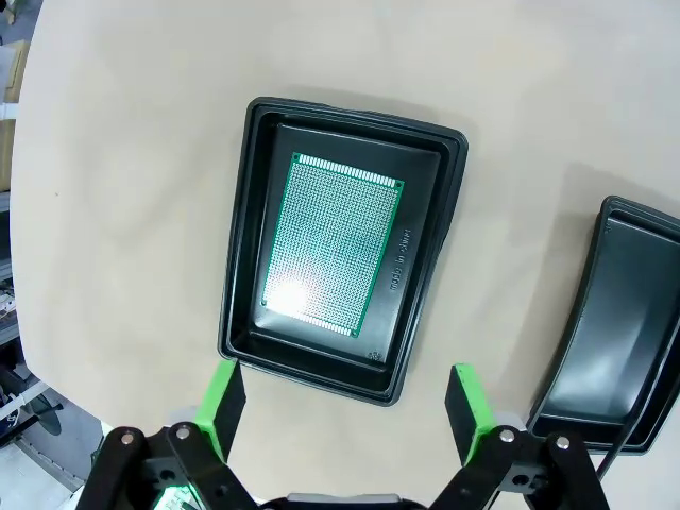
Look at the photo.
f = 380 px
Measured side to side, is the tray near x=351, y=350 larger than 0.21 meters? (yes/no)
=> No
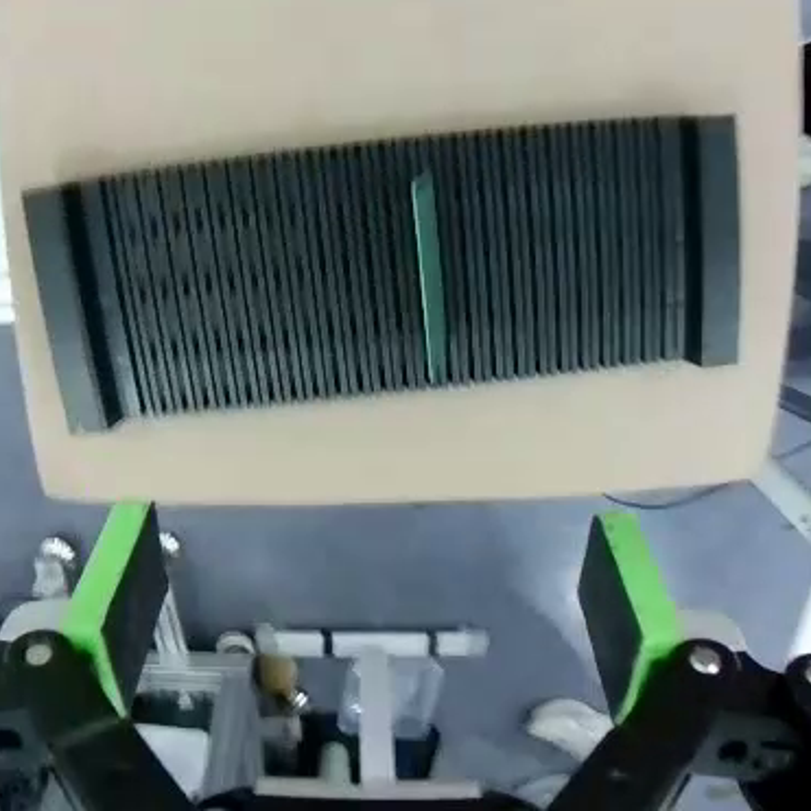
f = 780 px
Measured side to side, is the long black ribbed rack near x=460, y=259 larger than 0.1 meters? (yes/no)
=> Yes
